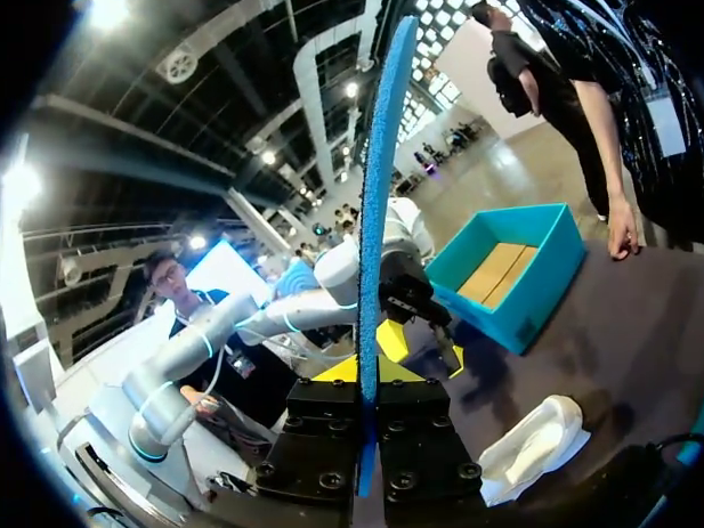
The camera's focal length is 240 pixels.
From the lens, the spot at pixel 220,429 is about 2.09m away.
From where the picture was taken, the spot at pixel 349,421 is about 0.07m away.
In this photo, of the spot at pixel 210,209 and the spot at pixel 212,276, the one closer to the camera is the spot at pixel 212,276.
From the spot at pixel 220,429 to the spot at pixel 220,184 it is 5.80m.
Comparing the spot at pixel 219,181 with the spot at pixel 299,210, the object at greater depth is the spot at pixel 299,210.
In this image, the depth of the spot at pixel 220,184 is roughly 5.62m.
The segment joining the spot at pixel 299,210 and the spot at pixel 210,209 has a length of 2.98m.
